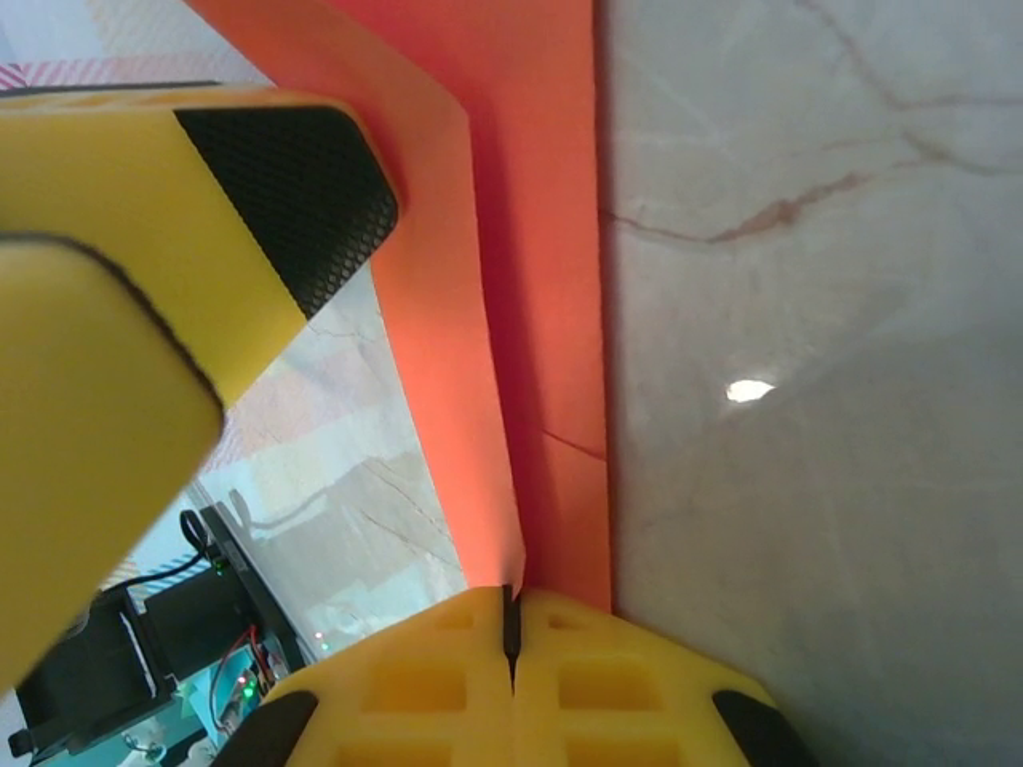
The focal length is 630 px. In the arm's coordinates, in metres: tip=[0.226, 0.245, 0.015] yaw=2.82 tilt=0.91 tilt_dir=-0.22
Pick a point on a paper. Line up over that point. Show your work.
Paper: pixel (529, 240)
Where the gripper would land: (550, 598)
Offset right in the image ≈ -0.001 m
Offset up in the image ≈ 0.057 m
Image right, in the arm's axes = (cos(yaw), sin(yaw)) = (cos(2.82), sin(2.82)) = (-0.949, 0.316)
Image up, in the arm's axes = (-sin(yaw), cos(yaw)) = (-0.316, -0.949)
Move = offset right × image right + offset up × image up = -0.001 × (-0.949, 0.316) + 0.057 × (-0.316, -0.949) = (-0.017, -0.054) m
Goal = tip + move = (0.226, 0.245) + (-0.017, -0.054) = (0.209, 0.191) m
Length of the move = √((-0.017)² + (-0.054)²) = 0.057 m
Already lined up (within 0.02 m)? 0.057 ≥ 0.02, so no
